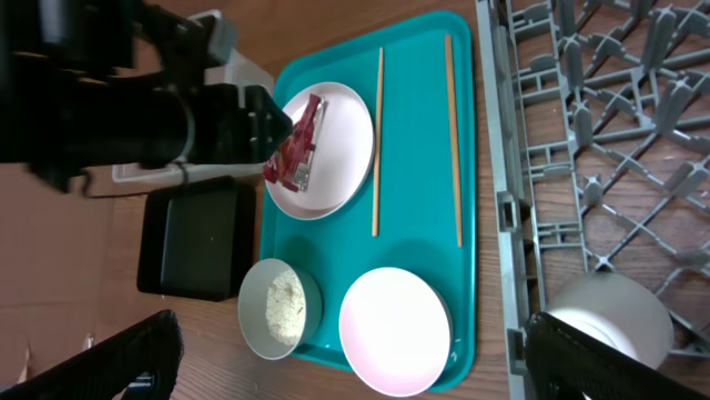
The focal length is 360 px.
Question: How should I move, left or right, to get my gripper in line with the grey dish rack at (600, 111)?
Answer: Right.

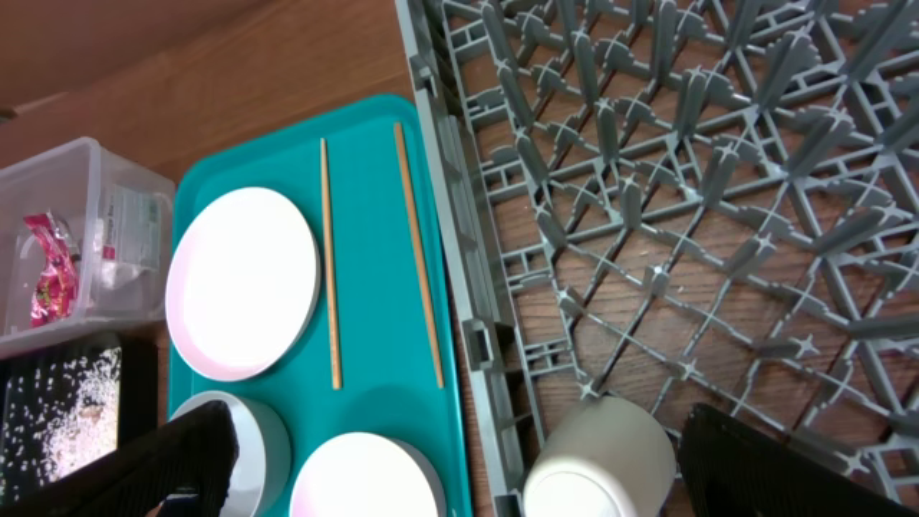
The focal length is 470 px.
Question: How should I move, left or right, to get my gripper in line with the cup at (600, 460)?
Answer: Right.

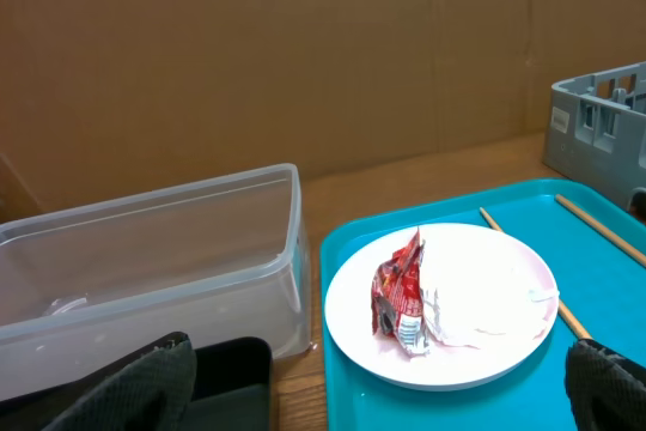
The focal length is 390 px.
Question: How should I move, left or right, to get my gripper in line with the white tissue at (479, 293)?
Answer: Right.

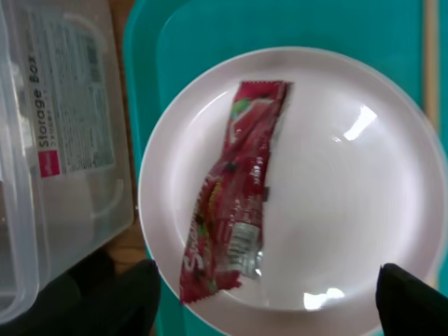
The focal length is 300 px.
Question: How should I move, left or right, to get my gripper in line with the white plate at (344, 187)?
Answer: Right.

